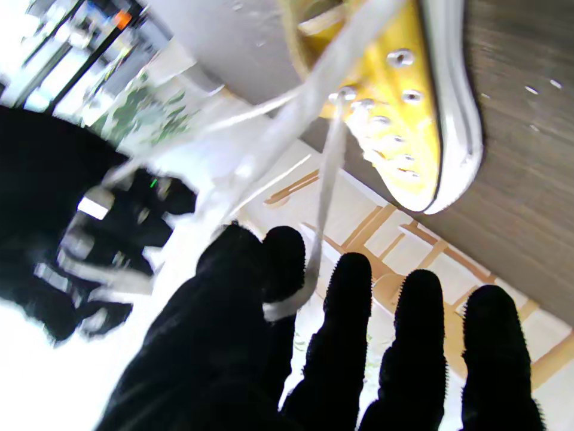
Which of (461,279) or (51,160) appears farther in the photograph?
(461,279)

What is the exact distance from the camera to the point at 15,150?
16.4 centimetres

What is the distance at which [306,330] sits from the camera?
1.314 feet

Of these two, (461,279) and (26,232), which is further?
(461,279)

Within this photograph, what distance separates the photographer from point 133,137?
0.811 m

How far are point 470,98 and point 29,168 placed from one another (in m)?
0.222

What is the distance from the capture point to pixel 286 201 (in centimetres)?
52.4

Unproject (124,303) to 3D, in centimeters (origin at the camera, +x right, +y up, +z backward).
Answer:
(-8.5, -4.7, -17.7)

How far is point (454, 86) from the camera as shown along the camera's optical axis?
6.06 inches

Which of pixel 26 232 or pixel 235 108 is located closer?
pixel 26 232

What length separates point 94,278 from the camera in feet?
0.532

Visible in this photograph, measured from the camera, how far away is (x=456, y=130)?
0.168m

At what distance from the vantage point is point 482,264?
341mm

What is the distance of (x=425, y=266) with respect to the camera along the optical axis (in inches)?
14.74

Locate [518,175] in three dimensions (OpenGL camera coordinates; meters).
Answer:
(0.139, 0.024, -0.185)

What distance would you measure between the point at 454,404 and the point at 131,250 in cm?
32.8

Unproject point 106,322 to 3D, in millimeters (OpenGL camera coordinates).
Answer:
(-92, -55, -172)

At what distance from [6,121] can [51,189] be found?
0.115ft

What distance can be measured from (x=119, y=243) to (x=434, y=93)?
6.65 inches

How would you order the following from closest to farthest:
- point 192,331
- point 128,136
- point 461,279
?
point 192,331 → point 461,279 → point 128,136

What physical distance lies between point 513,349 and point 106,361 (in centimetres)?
60.1

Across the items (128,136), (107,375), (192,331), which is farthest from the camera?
(128,136)

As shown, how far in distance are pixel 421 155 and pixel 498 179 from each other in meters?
0.074
